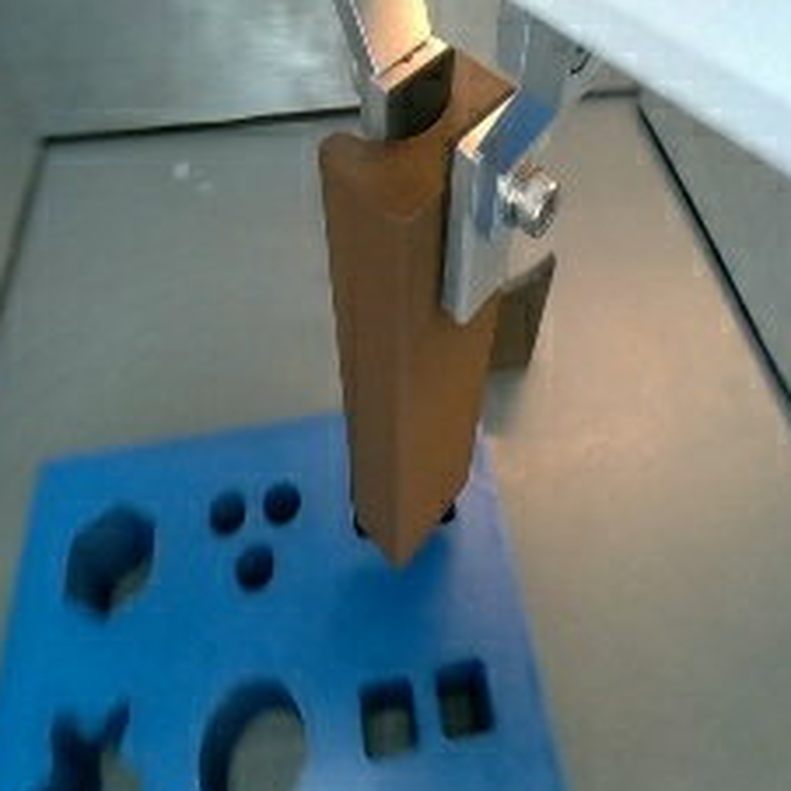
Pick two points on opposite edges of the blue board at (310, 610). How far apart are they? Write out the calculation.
Physical span ≈ 22.6 cm
Edges: (15, 610), (519, 610)
Span in pixels = 519 − 15 = 504 px
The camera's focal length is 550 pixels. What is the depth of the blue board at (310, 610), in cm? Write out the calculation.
Depth = focal length × physical span / span in pixels = 550 × 22.6 / 504 = 24.7 cm
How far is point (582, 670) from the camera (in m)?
0.29
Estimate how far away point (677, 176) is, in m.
0.48
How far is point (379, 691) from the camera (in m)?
0.24
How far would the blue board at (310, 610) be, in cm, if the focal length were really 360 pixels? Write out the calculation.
Depth = focal length × physical span / span in pixels = 360 × 22.6 / 504 = 16.1 cm
